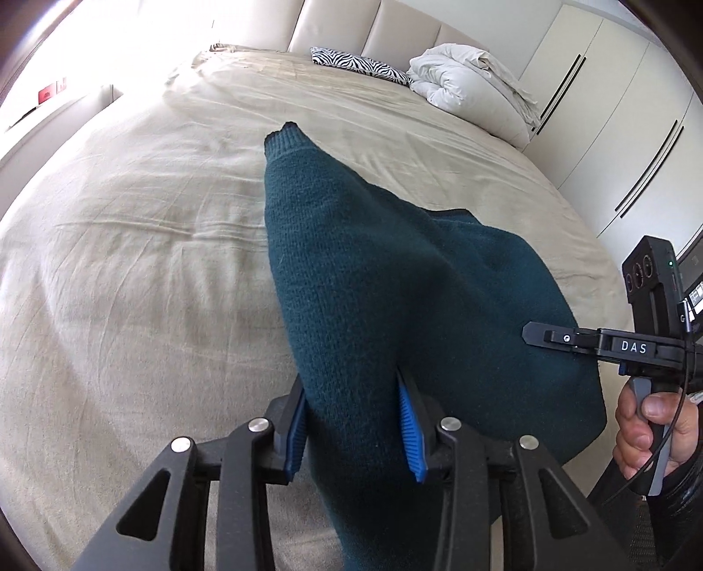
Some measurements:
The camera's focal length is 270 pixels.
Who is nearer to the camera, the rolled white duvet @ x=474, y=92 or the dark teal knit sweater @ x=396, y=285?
The dark teal knit sweater
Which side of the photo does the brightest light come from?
The left side
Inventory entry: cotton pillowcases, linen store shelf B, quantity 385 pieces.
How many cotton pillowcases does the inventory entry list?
The entry lists 385 pieces.
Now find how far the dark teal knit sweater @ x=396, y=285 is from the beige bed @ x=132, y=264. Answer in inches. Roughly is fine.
7 inches
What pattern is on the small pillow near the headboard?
Black and white zebra-like stripes
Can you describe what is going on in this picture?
Two black grippers, one with a hand holding its handle, are gripping a dark teal knit garment over a bed with a beige sheet in a bright bedroom.
